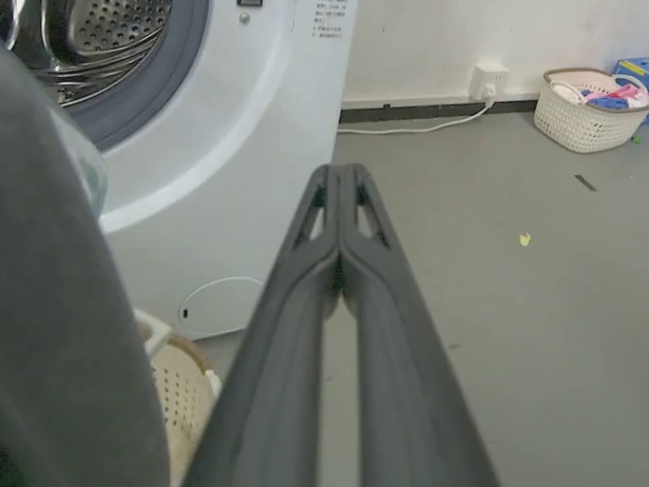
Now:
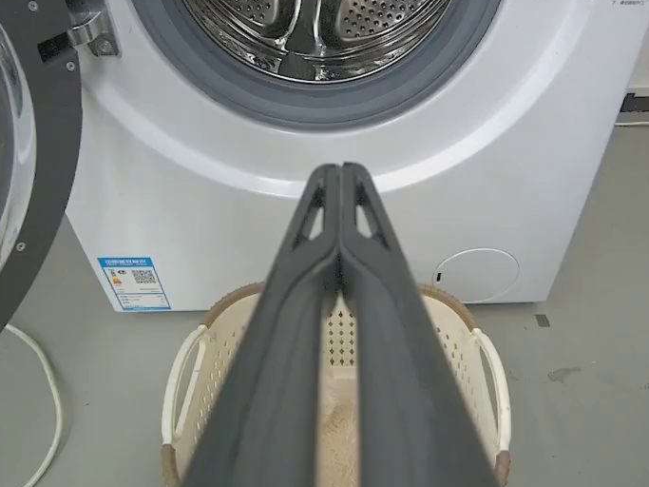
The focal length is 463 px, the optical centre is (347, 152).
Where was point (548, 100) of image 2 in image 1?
[267, 127]
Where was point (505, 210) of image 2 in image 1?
[243, 236]
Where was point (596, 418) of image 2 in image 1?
[346, 422]
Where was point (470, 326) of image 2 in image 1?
[202, 366]
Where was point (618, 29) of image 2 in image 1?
[321, 59]
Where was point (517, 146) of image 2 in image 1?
[243, 174]
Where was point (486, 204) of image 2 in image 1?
[222, 233]
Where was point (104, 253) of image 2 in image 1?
out of view
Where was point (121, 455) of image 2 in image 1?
out of view
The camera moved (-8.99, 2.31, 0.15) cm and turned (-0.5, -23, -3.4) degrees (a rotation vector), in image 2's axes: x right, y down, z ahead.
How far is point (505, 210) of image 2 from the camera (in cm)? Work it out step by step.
Match in image 1: (243, 236)
Lens distortion: small
With the camera's turn undone = (243, 236) rotated by (0.5, 23, 3.4) degrees = (427, 230)
Parallax in x = 427 − 505 = -78 px
Pixels from centre = 427 − 347 = 80 px
Depth = (focal length × move right − pixels from centre × move ahead) ÷ parallax = (463 × (-8.99) − 80 × 0.15) ÷ (-78) = (-4162.37 − 12) ÷ (-78) = -4174.37 ÷ (-78) = 53.5 cm
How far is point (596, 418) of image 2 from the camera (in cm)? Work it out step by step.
Match in image 1: (346, 422)
Lens distortion: too large to triangulate
Depth ≈ 53.8 cm
